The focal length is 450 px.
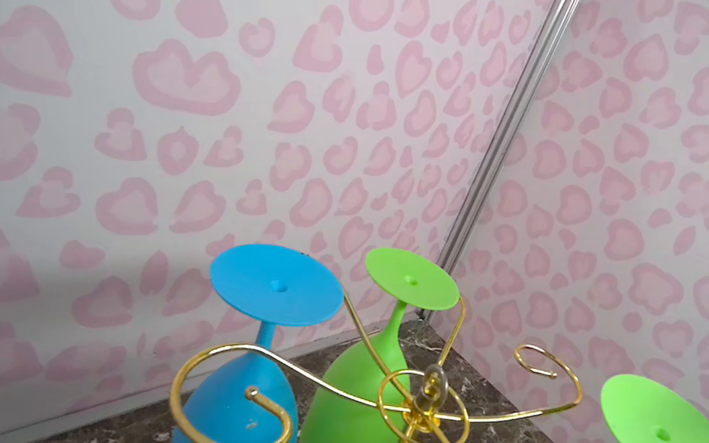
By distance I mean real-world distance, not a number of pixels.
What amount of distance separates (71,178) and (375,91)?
0.361m

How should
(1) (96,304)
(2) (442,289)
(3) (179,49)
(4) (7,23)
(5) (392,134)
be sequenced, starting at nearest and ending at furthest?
(2) (442,289), (4) (7,23), (3) (179,49), (1) (96,304), (5) (392,134)

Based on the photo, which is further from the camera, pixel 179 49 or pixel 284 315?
pixel 179 49

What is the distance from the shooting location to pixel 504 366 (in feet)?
2.985

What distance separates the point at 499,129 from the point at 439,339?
0.427 m

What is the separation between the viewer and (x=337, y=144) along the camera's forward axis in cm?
64.8

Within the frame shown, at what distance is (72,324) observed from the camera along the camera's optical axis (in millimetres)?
536

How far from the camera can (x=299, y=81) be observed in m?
0.568

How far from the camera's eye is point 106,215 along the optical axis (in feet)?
1.652

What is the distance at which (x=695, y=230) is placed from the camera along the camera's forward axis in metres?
0.661

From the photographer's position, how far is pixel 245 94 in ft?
1.757

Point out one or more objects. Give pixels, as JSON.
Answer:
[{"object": "wine glass rack", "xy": [423, 407]}]

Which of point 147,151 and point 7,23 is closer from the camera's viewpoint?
point 7,23

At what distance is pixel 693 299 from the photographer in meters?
0.665

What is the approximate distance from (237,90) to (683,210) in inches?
27.59

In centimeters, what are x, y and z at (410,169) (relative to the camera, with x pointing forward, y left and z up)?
(77.5, -10.2, 8.2)

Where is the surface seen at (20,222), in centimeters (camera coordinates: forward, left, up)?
(46.0, 28.7, -0.3)

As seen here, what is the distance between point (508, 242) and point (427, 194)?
21.2 centimetres
